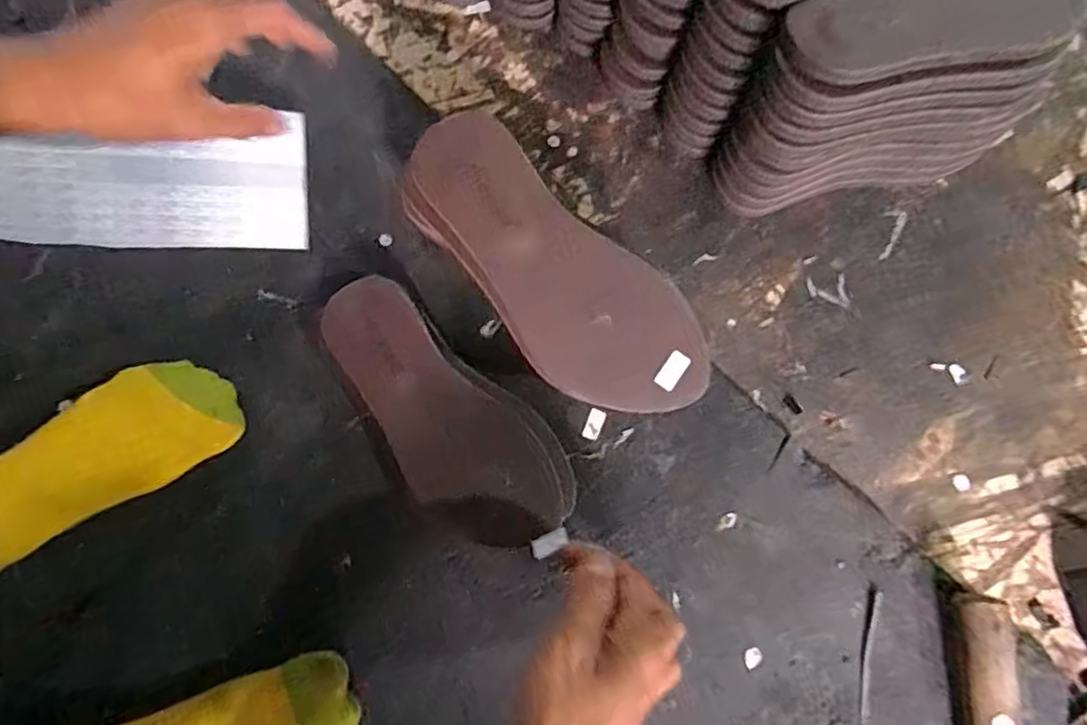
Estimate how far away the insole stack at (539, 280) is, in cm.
40.7
